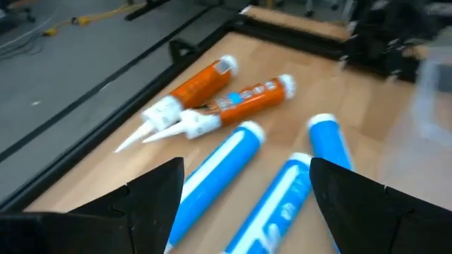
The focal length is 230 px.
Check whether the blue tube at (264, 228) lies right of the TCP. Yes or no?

Yes

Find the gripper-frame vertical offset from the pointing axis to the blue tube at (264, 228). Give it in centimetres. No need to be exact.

down 14

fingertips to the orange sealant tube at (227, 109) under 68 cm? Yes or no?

Yes

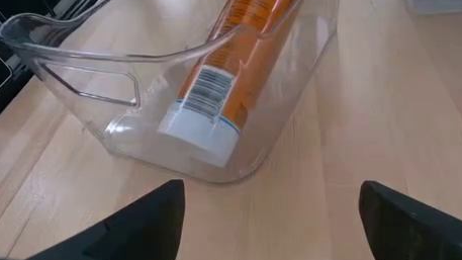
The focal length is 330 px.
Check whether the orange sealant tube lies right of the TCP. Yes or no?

No

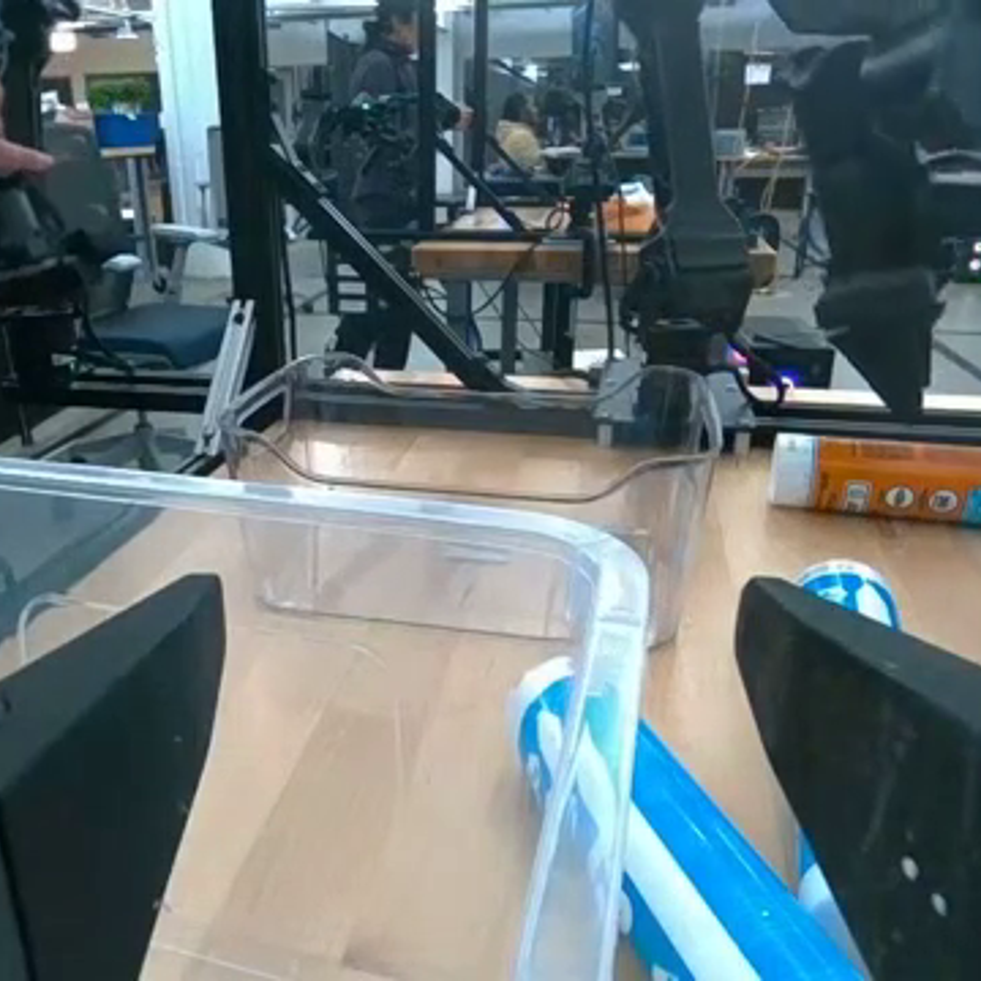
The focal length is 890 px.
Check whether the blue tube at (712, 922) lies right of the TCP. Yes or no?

Yes

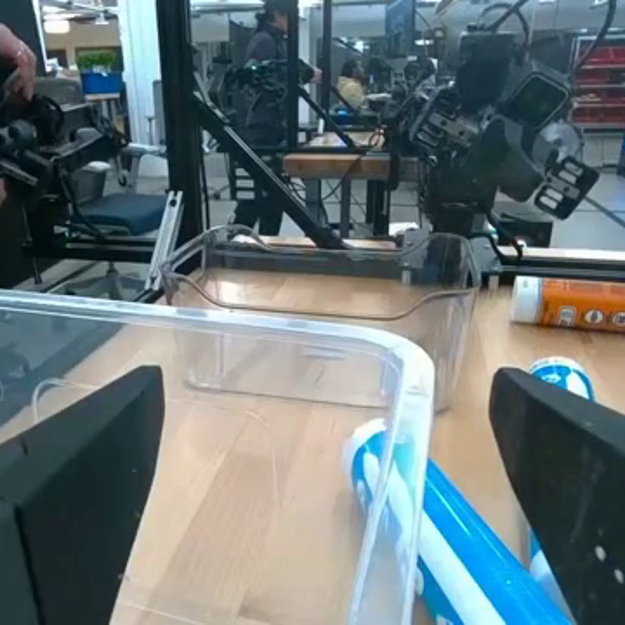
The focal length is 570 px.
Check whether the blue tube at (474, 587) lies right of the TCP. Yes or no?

Yes

